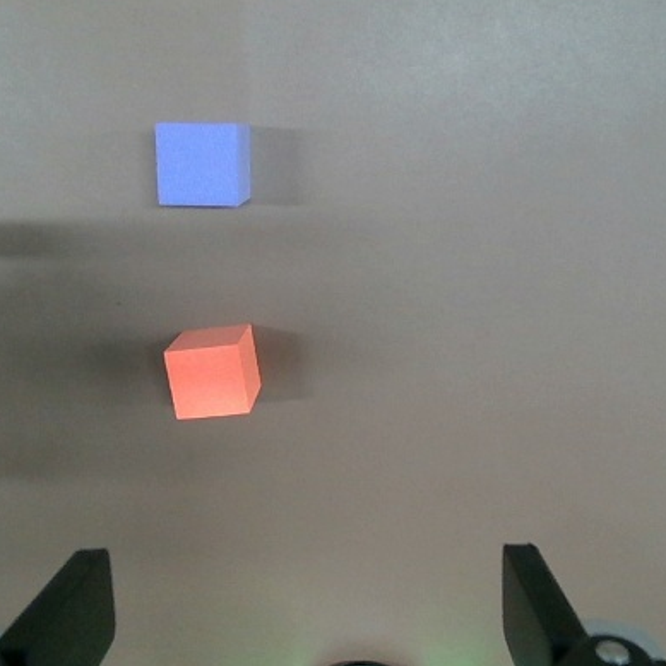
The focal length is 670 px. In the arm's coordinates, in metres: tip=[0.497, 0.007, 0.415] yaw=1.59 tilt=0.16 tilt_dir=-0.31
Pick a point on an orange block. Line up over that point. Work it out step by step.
Orange block: pixel (213, 370)
Where the gripper would land: (359, 253)
Offset right in the picture ≈ -0.122 m
Offset up in the picture ≈ -0.088 m
Picture right, in the arm's axes = (cos(yaw), sin(yaw)) = (cos(1.59), sin(1.59)) = (-0.019, 1.000)
Picture up, in the arm's axes = (-sin(yaw), cos(yaw)) = (-1.000, -0.019)
Move = offset right × picture right + offset up × picture up = -0.122 × (-0.019, 1.000) + (-0.088) × (-1.000, -0.019) = (0.090, -0.120) m
Goal = tip + move = (0.497, 0.007) + (0.090, -0.120) = (0.587, -0.113) m
Length of the move = √(0.090² + (-0.120)²) = 0.150 m
Lined up before moving (within 0.02 m)? 0.150 ≥ 0.02, so no
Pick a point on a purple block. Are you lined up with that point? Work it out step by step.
Purple block: pixel (202, 165)
Where the gripper would land: (359, 253)
Offset right in the picture ≈ -0.117 m
Offset up in the picture ≈ 0.079 m
Picture right, in the arm's axes = (cos(yaw), sin(yaw)) = (cos(1.59), sin(1.59)) = (-0.019, 1.000)
Picture up, in the arm's axes = (-sin(yaw), cos(yaw)) = (-1.000, -0.019)
Move = offset right × picture right + offset up × picture up = -0.117 × (-0.019, 1.000) + 0.079 × (-1.000, -0.019) = (-0.077, -0.119) m
Goal = tip + move = (0.497, 0.007) + (-0.077, -0.119) = (0.420, -0.112) m
Length of the move = √((-0.077)² + (-0.119)²) = 0.142 m
Lined up (within 0.02 m)? 0.142 ≥ 0.02, so no
